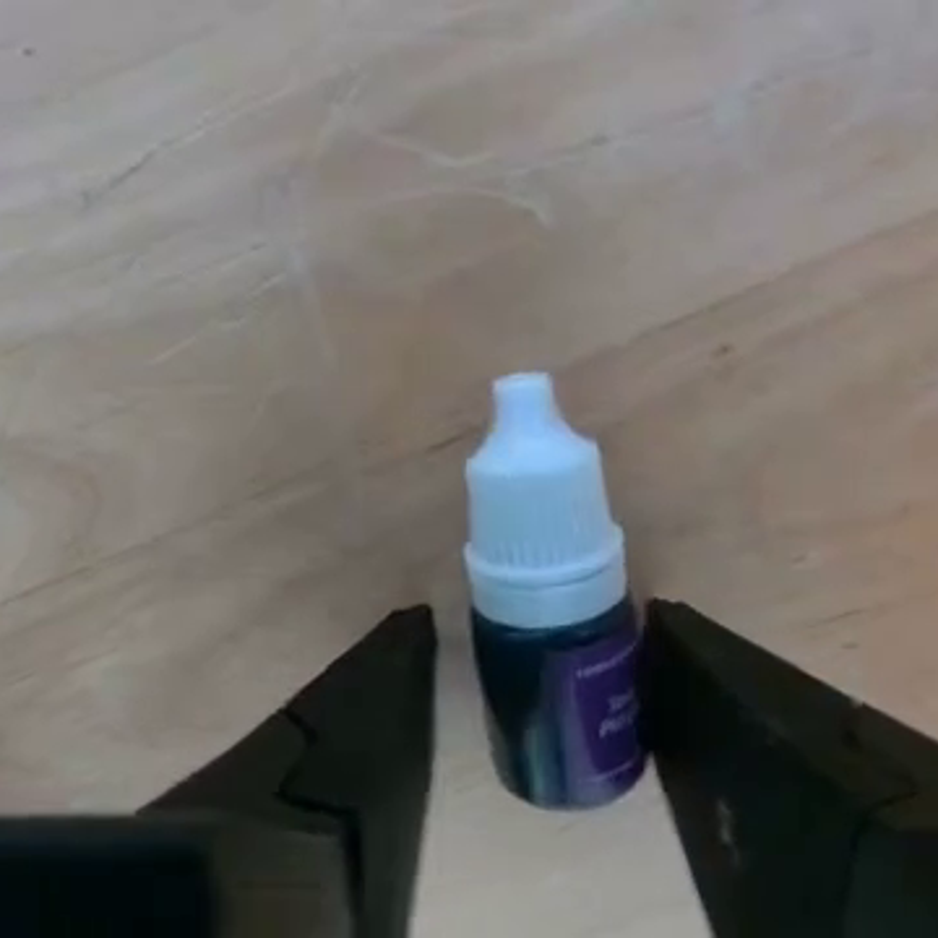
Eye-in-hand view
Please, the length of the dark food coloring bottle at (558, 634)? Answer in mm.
50mm
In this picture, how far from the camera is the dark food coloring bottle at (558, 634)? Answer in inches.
3.7in
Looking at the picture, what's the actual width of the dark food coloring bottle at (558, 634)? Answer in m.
0.018m
